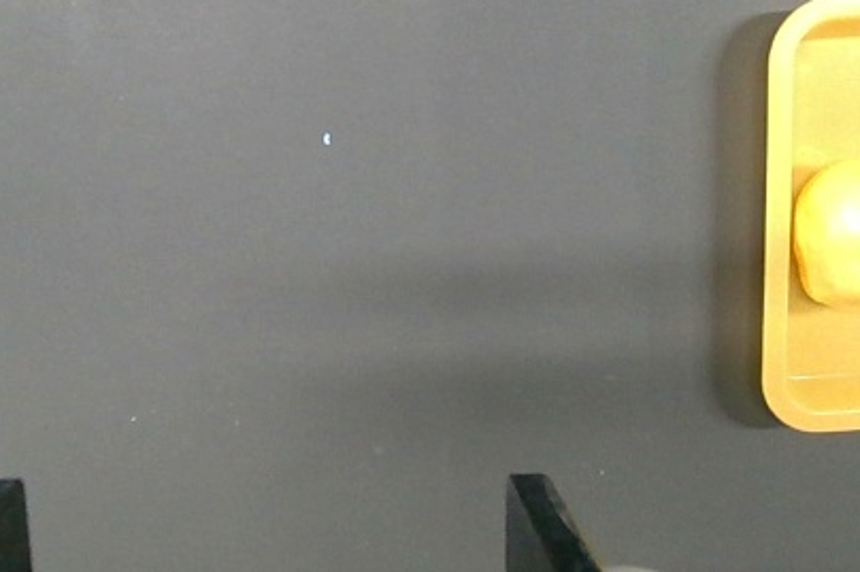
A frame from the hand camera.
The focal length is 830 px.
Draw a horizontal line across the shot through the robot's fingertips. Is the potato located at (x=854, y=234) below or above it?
The potato located at (x=854, y=234) appears above the robot's fingertips in the shot.

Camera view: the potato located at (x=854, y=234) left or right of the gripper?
Going by the photo, right.

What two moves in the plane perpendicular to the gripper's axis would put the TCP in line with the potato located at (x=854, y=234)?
Move 31.1 cm right and 2.7 cm up.

